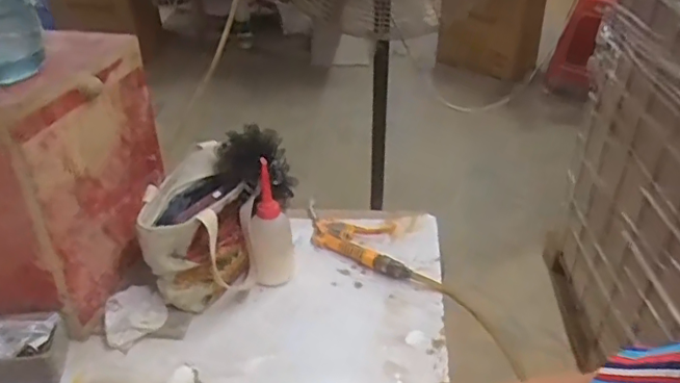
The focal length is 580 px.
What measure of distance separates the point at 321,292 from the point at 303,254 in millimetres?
82

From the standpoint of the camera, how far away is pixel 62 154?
0.639 meters

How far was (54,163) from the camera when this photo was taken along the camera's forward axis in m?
0.627

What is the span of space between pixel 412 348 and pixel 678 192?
0.638 meters

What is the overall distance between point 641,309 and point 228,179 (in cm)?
90.0

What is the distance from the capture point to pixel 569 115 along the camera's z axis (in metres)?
2.564

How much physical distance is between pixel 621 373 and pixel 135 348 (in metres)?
0.584

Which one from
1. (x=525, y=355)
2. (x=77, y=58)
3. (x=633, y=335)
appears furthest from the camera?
(x=525, y=355)

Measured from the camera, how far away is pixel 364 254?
32.60 inches

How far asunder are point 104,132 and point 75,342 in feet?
0.862

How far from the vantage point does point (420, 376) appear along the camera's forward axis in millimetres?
654

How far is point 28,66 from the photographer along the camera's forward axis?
620 millimetres

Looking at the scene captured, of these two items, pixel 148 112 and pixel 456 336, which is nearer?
pixel 148 112

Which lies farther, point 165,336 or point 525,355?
point 525,355

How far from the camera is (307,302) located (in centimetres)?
76.4

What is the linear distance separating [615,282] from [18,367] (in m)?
1.131

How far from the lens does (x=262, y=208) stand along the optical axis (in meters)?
0.766

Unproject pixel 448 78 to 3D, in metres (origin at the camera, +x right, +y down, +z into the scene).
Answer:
(0.527, -0.547, 2.806)

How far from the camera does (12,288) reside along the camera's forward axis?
2.245 feet

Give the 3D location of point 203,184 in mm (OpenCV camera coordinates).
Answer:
(-191, -9, 809)

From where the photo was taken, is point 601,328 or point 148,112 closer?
point 148,112

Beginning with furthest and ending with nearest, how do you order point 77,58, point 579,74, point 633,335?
point 579,74 → point 633,335 → point 77,58

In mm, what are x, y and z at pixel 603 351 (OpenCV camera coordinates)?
(589, 357, 1294)
